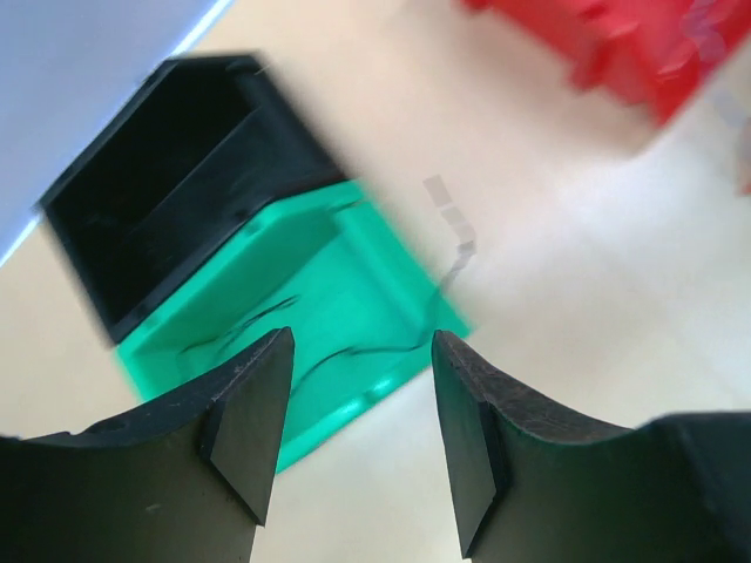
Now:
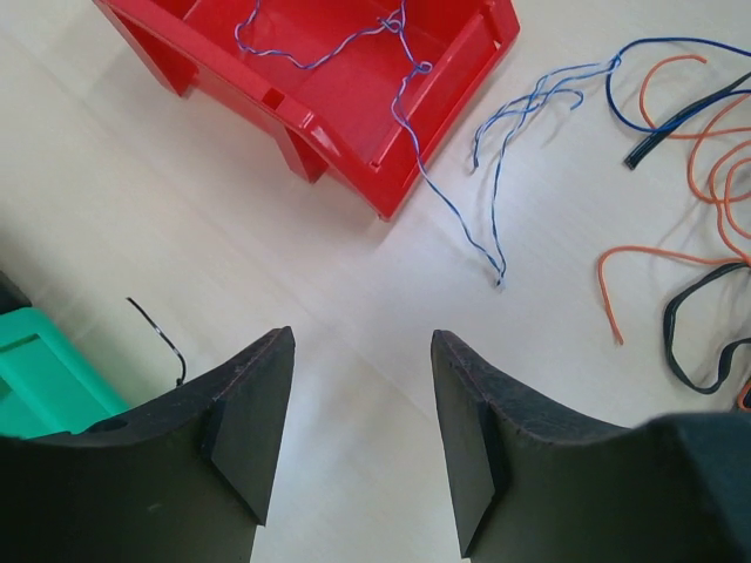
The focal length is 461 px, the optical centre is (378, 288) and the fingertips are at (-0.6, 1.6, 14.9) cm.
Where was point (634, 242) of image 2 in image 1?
out of view
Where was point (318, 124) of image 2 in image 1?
[638, 32]
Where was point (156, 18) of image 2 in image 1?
out of view
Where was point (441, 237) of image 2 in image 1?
[708, 151]
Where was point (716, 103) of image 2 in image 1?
out of view
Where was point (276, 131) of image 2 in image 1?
[578, 46]
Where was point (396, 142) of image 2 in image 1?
[695, 53]
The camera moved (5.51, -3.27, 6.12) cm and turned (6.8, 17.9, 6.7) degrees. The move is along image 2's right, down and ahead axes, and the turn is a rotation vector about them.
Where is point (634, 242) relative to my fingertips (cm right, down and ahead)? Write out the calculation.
Same point in image 1: out of view, so can't triangulate
Estimated depth ≈ 24.4 cm
Right of the camera ≈ 13.7 cm
Down from the camera ≈ -2.5 cm
From the fingertips = (right, down, depth) − fingertips = (13.7, -2.5, 24.4) − (-0.6, 1.6, 14.9) = (14.3, -4.1, 9.5) cm
Between the fingers? no
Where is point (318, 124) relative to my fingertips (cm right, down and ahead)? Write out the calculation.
Same point in image 1: (638, 32)
Lens distortion: small
Corrected for the turn = (638, 32) rotated by (-6.8, -17.9, -6.7) degrees = (441, 105)
Parallax in x = 441 − 318 = 123 px
Pixels from centre = 441 − 378 = 63 px
Depth = (focal length × move right − pixels from centre × move ahead) ÷ parallax = (461 × 5.51 − 63 × 6.12) ÷ 123 = (2540.11 − 385.56) ÷ 123 = 2154.55 ÷ 123 = 17.5 cm
Right of the camera = (x − centre x) × depth ÷ focal length = (318 − 378) × 17.5 ÷ 461 = -2.3 cm
Down from the camera = (y − centre y) × depth ÷ focal length = (124 − 288) × 17.5 ÷ 461 = -6.2 cm
From the fingertips = (right, down, depth) − fingertips = (-2.3, -6.2, 17.5) − (-0.6, 1.6, 14.9) = (-1.7, -7.8, 2.6) cm
Between the fingers? no
